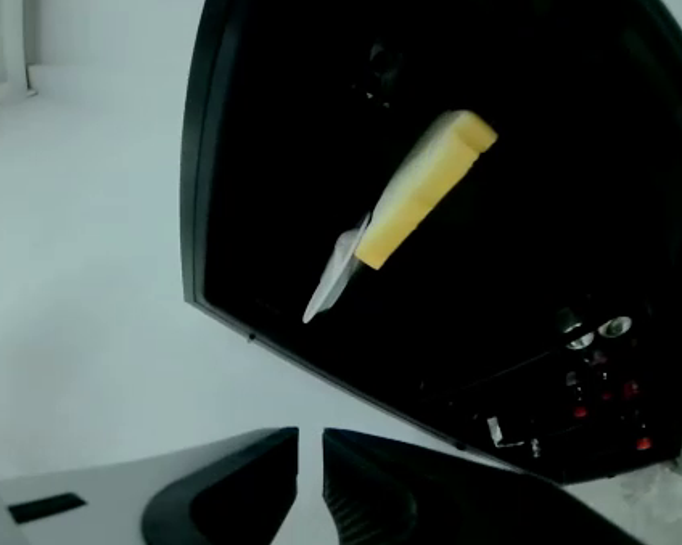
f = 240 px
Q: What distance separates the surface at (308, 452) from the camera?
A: 33.3 cm
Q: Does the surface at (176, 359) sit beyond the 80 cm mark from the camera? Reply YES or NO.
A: NO
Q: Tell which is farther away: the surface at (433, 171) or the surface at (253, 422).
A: the surface at (253, 422)
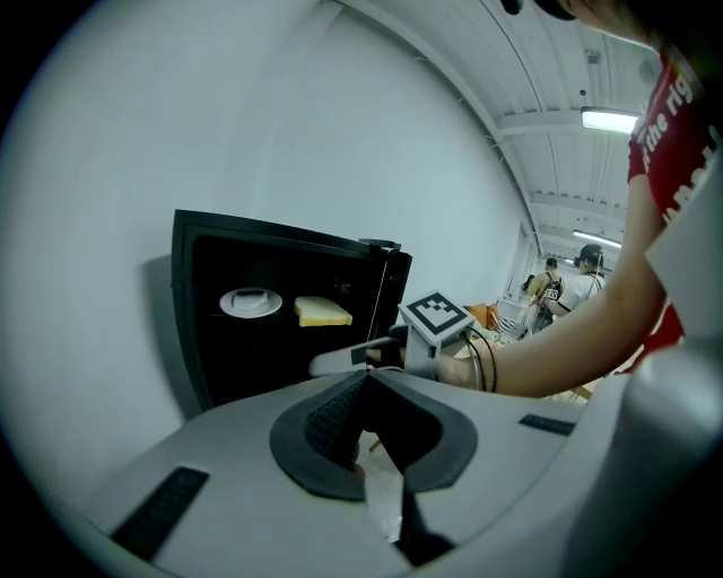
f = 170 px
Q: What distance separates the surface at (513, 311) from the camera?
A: 239.1 cm
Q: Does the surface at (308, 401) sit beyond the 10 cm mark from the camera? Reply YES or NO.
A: NO
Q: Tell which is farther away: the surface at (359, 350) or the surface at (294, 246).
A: the surface at (294, 246)
